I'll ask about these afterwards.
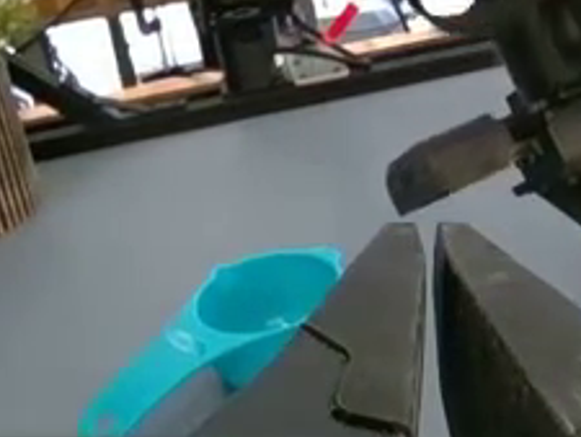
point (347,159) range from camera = 0.639m.
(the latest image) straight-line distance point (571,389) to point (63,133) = 0.754m.
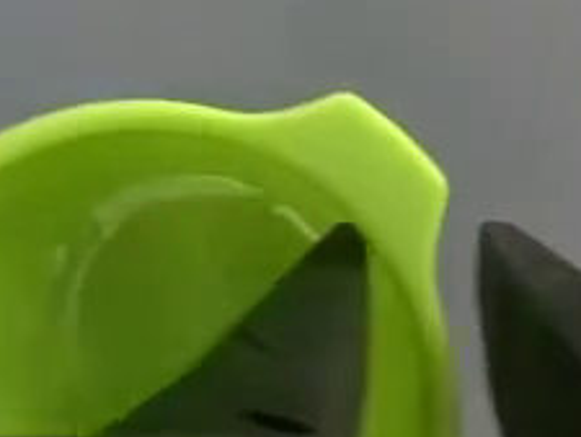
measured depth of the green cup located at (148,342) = 0.115m.
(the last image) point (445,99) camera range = 0.115m.
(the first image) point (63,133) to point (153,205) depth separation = 0.147m.
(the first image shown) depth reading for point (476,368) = 0.084m.
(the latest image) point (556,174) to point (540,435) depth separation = 0.031m.
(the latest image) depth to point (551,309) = 0.080m.
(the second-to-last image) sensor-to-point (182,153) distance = 0.721m.
